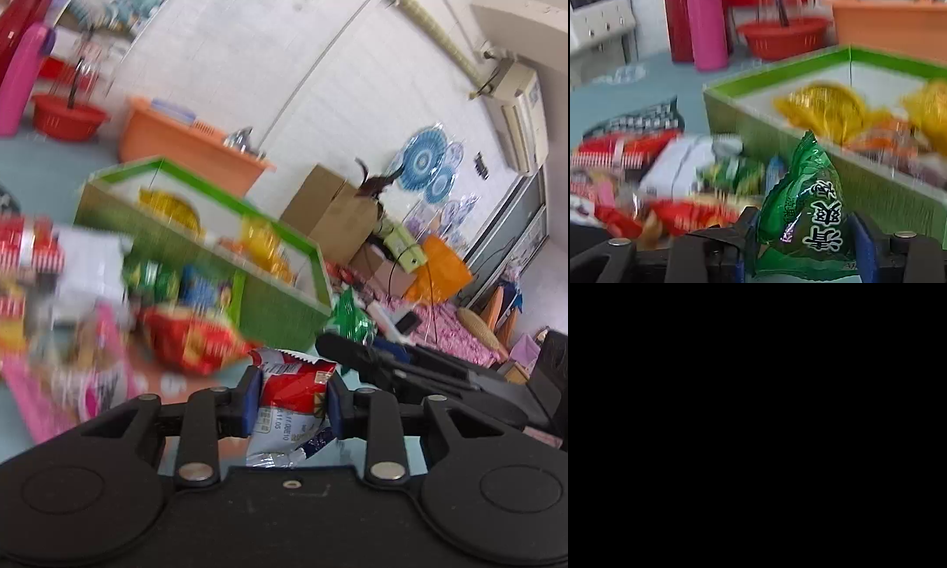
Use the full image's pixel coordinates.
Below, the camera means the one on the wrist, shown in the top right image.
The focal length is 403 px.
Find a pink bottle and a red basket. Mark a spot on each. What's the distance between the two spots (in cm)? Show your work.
Pink bottle: pixel (706, 17), depth ≈ 67.6 cm
Red basket: pixel (783, 37), depth ≈ 69.6 cm
Offset in the image plane ≈ 14.0 cm
Depth offset = 69.6 - 67.6 = 2.0 cm
Distance = sqrt(offset in the image plane^2 + depth offset^2) = sqrt(14.0^2 + 2.0^2) = 14.1 cm
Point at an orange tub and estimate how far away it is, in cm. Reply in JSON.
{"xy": [928, 27], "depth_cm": 53.1}
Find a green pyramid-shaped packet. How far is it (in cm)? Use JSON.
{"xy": [808, 216], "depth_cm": 12.3}
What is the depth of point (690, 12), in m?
0.679
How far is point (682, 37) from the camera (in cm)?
77.9
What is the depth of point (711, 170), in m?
0.316
